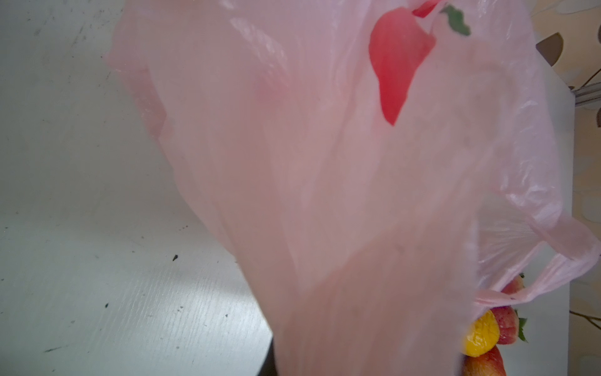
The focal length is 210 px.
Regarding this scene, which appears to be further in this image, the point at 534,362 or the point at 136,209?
the point at 534,362

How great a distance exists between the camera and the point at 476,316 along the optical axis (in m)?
0.230

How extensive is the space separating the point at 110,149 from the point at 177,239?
8.3 centimetres

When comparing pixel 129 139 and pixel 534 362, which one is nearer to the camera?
pixel 129 139

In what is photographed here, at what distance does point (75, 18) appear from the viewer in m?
0.162

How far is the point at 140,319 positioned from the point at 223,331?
0.065 meters

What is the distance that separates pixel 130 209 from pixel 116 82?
97 millimetres

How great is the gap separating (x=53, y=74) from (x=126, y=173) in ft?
0.266

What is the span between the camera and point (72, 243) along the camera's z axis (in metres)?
0.152

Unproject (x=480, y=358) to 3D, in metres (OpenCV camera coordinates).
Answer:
(0.225, 0.198, 0.259)

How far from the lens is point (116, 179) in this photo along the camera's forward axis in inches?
6.49

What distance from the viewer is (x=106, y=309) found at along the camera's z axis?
0.157 meters

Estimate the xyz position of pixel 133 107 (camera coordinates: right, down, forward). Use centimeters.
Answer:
(-13.7, -6.2, 17.2)

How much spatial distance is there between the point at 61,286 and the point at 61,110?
0.393 ft

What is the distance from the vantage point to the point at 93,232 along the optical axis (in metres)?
0.157

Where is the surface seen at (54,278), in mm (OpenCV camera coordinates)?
(-173, 59, 147)

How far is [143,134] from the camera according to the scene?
0.570ft

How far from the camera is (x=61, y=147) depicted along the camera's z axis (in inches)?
6.04

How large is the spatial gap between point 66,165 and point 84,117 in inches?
1.42

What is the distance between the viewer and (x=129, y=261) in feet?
0.540
